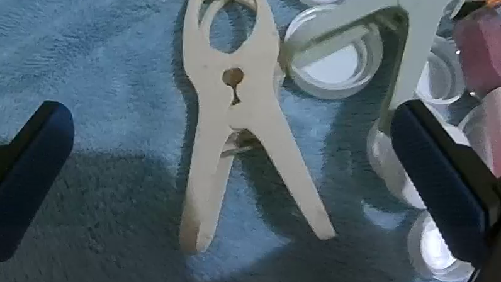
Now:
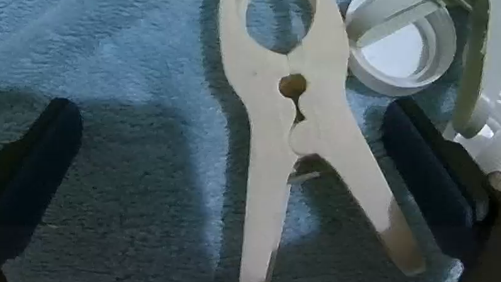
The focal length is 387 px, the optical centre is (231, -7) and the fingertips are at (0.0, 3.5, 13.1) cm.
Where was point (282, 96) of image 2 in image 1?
[224, 84]
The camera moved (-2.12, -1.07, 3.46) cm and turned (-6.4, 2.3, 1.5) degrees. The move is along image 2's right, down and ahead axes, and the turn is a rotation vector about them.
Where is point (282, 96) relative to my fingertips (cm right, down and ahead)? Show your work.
In image 1: (224, 84)
Lens distortion: small
Corrected for the turn = (224, 84) rotated by (6.4, -2.3, -1.5) degrees = (210, 40)
Parallax in x = 210 - 282 = -72 px
Pixels from centre = 210 - 231 = -21 px
Depth = (focal length * move right - pixels from centre * move ahead) / parallax = (387 * (-2.12) - (-21) * 3.46) / (-72) = (-820.44 - (-72.66)) / (-72) = -747.78 / (-72) = 10.4 cm
Right of the camera = (x - centre x) * depth / focal length = (282 - 231) * 10.4 / 387 = 1.4 cm
Down from the camera = (y - centre y) * depth / focal length = (96 - (-7)) * 10.4 / 387 = 2.8 cm
Offset = (right, down, depth) - fingertips = (1.4, 2.8, 10.4) - (0.0, 3.5, 13.1) = (1.4, -0.7, -2.7) cm
Between the fingers? maybe
